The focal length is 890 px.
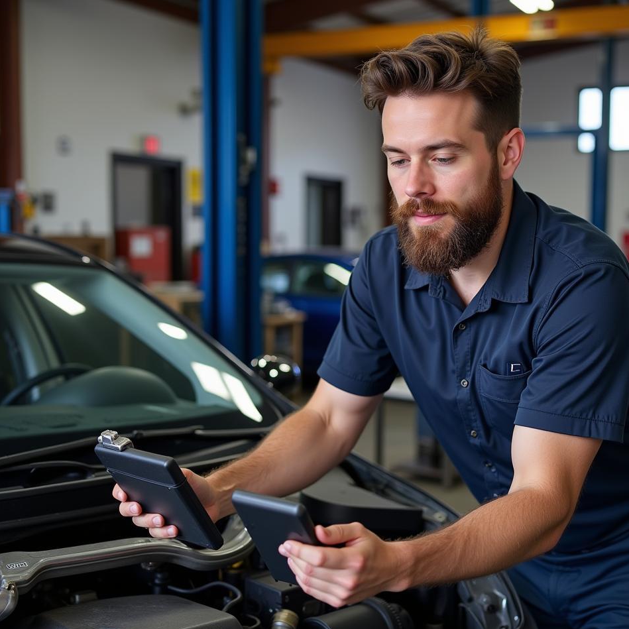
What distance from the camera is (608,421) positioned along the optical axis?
1.42 metres

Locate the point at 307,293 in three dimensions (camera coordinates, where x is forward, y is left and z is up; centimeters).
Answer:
(803, 7, 19)

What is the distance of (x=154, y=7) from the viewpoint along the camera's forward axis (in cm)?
1030

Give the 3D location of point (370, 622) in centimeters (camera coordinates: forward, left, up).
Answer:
(156, -10, -54)

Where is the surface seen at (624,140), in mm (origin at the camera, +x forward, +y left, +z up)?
(10441, -3626, 2038)

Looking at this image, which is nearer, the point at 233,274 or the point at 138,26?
the point at 233,274

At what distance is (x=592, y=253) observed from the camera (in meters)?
1.52

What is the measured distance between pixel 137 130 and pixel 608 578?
9.25m

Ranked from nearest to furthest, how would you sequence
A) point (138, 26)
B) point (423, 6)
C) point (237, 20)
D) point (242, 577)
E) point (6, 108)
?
point (242, 577) < point (237, 20) < point (6, 108) < point (138, 26) < point (423, 6)

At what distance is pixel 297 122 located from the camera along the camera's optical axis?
43.4 ft

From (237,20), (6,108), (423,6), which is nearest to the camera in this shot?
(237,20)

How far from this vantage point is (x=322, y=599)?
1118mm

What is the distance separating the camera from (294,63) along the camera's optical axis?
43.6ft

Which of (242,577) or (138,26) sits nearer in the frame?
(242,577)

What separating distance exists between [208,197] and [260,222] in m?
0.35

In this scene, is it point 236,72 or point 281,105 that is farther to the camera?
point 281,105

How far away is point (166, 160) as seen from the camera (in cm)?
1059

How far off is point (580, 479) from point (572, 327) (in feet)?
0.81

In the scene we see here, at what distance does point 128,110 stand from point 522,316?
359 inches

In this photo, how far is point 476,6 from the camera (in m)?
7.95

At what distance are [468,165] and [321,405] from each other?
0.61 m

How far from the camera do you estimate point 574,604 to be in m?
1.76

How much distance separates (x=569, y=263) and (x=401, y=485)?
71cm
